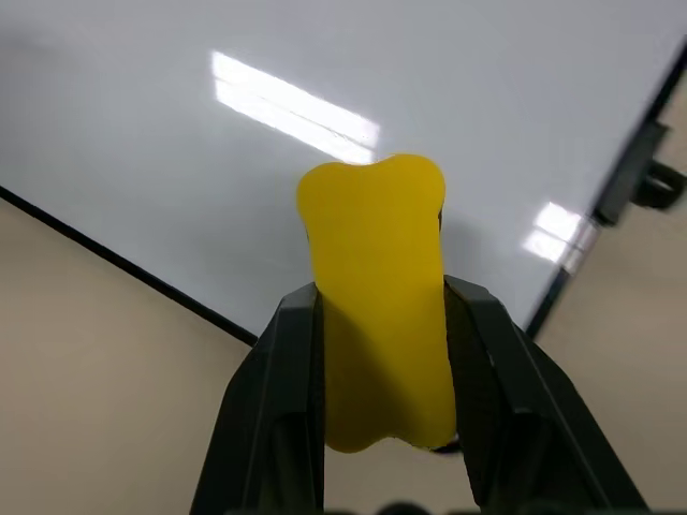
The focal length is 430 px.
1. So how far is the surface at column 400, row 369 from the surface at column 307, row 476? Answer in metres.
~0.031 m
2. So how far is the surface at column 383, row 384 from the surface at column 334, row 300? Answer in metres.
~0.021 m
3. So how far is the surface at column 466, row 337 from the surface at column 337, row 303? Answer in metres.
~0.028 m
4. depth from camera for the surface at column 334, row 300
Answer in metres.
0.093 m from the camera.
5. From the camera's point of view, is the surface at column 394, row 281 more than 0.22 m away?
no
6. Camera-to-surface at column 400, row 369 range? Answer in metres.
It's roughly 0.090 m from the lens.
